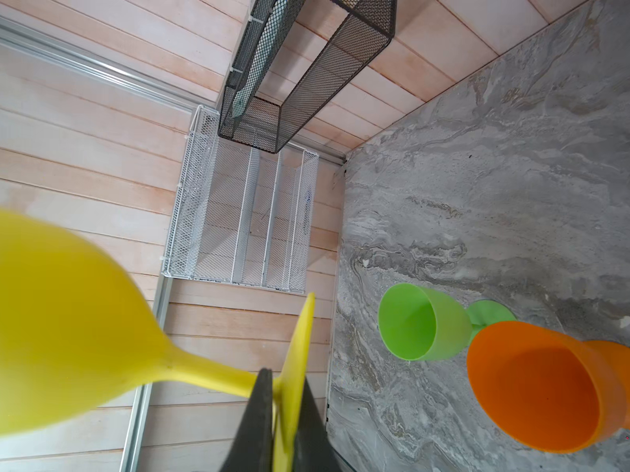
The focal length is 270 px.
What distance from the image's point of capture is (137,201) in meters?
0.551

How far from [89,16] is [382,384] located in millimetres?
864

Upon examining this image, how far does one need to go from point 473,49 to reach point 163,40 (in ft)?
1.858

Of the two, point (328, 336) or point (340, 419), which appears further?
point (328, 336)

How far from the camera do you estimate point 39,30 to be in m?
0.451

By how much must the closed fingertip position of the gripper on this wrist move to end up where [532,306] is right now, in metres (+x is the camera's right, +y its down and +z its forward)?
(0.285, 0.034, 0.283)

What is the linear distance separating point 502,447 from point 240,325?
50.8cm

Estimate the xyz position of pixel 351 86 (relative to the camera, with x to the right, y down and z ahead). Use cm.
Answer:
(7.2, -30.0, 57.5)

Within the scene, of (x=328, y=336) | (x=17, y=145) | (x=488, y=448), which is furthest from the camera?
(x=328, y=336)

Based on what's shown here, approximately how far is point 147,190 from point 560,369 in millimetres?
713

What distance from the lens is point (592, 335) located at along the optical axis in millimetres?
330

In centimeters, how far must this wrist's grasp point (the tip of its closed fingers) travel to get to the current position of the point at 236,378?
1.6

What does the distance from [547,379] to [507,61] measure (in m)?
0.428

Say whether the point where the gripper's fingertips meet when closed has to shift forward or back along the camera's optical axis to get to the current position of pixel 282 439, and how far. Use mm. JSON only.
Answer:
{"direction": "back", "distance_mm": 28}

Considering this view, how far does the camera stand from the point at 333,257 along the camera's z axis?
0.815m

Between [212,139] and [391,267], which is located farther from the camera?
[391,267]

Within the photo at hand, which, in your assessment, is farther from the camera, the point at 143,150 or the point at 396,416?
the point at 143,150

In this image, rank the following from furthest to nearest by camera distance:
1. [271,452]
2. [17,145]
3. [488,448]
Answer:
[17,145], [488,448], [271,452]

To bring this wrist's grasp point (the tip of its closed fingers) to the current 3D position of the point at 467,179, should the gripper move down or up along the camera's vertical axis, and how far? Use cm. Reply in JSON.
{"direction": "up", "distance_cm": 13.8}

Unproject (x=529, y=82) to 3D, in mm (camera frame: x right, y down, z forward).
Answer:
(304, -208, 424)

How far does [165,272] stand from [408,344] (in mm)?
458

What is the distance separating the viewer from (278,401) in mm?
78

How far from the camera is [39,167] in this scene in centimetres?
46.2

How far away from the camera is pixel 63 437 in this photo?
0.445 meters

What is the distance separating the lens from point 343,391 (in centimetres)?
63.5

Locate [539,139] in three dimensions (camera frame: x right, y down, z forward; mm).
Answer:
(299, -124, 403)

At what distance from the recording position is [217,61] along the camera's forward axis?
527mm
